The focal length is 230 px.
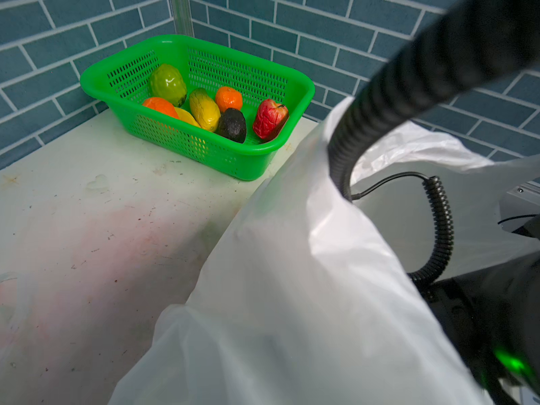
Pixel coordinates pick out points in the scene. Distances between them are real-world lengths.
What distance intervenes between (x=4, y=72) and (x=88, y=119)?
13.2cm

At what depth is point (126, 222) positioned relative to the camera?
34.1 centimetres

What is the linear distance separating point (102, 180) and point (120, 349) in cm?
26.2

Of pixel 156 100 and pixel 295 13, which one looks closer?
pixel 156 100

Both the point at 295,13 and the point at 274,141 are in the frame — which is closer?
the point at 274,141

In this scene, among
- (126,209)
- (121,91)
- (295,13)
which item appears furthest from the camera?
(295,13)

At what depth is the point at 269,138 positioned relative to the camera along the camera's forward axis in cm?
45.5

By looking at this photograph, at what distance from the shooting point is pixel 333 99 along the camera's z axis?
563mm

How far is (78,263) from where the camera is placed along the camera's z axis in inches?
11.73

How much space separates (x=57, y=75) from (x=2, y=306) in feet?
1.27

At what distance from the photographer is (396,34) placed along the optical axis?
1.456ft

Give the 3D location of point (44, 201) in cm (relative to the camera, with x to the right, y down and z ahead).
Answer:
(-35.0, -0.1, 34.8)

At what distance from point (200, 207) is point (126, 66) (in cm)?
30.6

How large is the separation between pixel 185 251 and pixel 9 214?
0.875 ft

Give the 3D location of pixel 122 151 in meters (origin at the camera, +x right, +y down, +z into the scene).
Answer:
(-0.276, -0.087, 0.427)

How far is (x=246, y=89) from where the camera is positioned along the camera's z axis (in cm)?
52.4

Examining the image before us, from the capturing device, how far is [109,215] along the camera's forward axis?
1.136ft

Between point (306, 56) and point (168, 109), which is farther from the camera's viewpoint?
point (306, 56)

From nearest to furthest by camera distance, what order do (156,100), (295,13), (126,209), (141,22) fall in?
(126,209)
(156,100)
(295,13)
(141,22)

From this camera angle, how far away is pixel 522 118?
0.43m

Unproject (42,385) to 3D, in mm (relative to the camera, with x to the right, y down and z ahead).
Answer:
(-239, 179, 221)

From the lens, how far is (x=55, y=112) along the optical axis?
1.477 ft

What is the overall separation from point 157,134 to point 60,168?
170 millimetres
